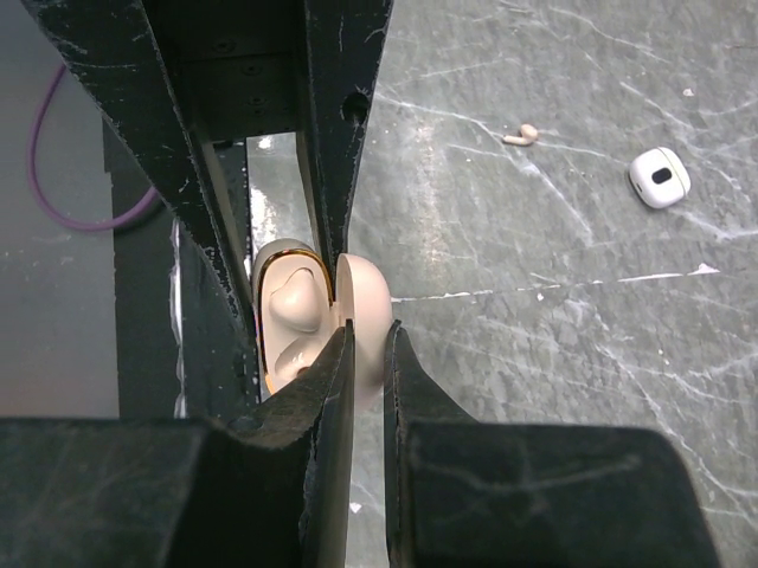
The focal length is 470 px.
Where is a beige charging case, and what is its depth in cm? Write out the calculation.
Position in the image: (299, 316)
Edges: (258, 314), (386, 333)
Apparent span = √((386 - 258)² + (333 - 314)²) = 129 px
Real span ≈ 4.1 cm
Distance from the camera = focal length × real span / apparent span = 470 × 4.1 / 129 = 14.9 cm
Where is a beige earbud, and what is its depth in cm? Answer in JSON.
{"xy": [527, 130], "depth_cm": 43.5}
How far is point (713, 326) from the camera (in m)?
0.427
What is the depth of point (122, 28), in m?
0.095
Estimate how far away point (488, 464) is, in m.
0.032
